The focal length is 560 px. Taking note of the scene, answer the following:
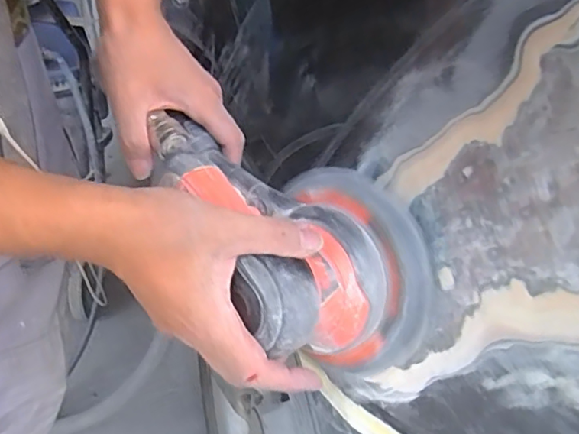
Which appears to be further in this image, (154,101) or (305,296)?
(154,101)

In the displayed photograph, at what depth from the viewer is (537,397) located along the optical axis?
0.306 metres

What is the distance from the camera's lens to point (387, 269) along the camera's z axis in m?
0.363

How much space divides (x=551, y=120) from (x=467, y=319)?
0.125 metres

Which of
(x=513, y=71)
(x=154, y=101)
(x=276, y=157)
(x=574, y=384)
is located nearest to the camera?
(x=574, y=384)

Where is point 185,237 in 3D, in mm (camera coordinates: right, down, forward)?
(-58, 11, 316)

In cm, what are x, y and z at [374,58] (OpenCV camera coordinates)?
(6.4, -11.8, 42.2)

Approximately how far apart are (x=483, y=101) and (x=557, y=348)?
0.476 ft

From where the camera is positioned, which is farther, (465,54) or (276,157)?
(276,157)

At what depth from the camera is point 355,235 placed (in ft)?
1.170

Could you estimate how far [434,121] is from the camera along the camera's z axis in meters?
0.367

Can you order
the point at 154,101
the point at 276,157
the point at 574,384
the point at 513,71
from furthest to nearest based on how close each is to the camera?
1. the point at 276,157
2. the point at 154,101
3. the point at 513,71
4. the point at 574,384

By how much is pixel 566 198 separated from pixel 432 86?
120 mm

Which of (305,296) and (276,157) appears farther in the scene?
(276,157)

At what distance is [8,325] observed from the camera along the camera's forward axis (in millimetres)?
562

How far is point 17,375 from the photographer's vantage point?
0.593 m

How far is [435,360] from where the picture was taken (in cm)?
35.8

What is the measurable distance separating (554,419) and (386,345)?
0.108 metres

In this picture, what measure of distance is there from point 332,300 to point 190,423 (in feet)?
2.855

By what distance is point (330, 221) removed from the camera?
363 millimetres

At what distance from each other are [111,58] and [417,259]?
251 millimetres

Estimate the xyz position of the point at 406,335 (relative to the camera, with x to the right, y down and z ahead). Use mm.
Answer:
(76, 76, 364)

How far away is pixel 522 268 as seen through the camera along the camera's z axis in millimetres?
315
